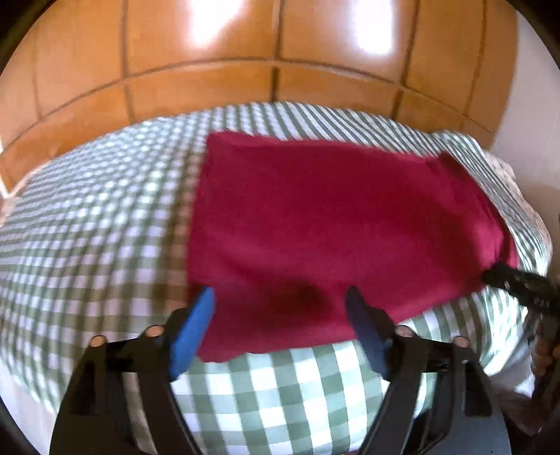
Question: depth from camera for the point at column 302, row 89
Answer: 47.1 centimetres.

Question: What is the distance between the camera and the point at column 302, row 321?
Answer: 12.4 centimetres.

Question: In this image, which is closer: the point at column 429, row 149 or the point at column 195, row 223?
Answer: The point at column 195, row 223.

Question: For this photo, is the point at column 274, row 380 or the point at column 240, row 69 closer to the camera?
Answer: The point at column 274, row 380.

